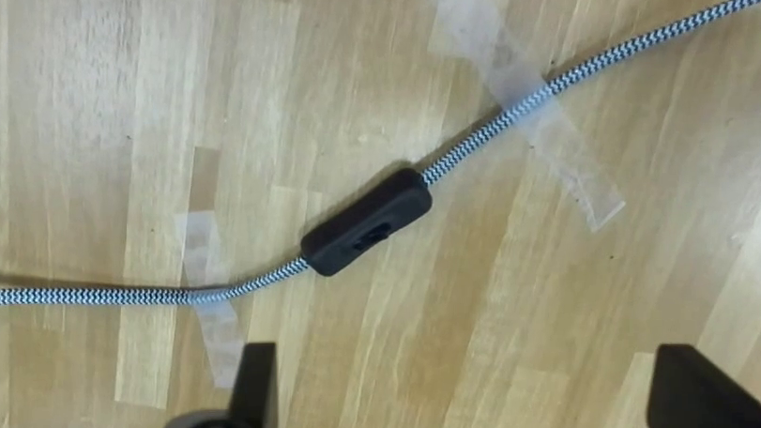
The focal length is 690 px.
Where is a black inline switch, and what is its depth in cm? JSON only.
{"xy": [395, 203], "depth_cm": 27.5}
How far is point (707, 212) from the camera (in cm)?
29.8
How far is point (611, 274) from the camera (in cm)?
31.0
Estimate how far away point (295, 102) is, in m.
0.28
